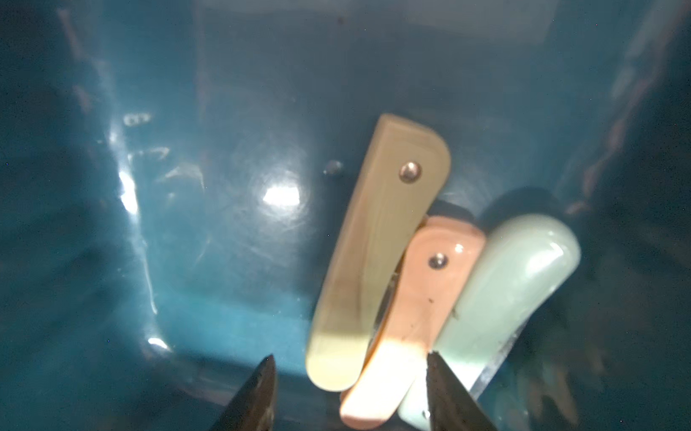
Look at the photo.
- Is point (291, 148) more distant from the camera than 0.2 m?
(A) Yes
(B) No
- B
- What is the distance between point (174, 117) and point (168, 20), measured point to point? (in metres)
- 0.022 m
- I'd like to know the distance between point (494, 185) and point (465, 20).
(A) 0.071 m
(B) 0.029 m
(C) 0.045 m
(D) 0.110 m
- C
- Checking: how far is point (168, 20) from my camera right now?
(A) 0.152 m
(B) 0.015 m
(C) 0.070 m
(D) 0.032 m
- C
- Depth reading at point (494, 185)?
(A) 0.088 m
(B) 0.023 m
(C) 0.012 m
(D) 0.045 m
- A
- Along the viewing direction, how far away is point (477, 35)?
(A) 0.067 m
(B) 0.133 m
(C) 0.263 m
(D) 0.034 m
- A
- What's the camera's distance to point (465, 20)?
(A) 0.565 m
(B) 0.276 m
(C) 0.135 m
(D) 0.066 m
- D
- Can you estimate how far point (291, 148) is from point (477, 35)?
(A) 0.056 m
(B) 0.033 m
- A
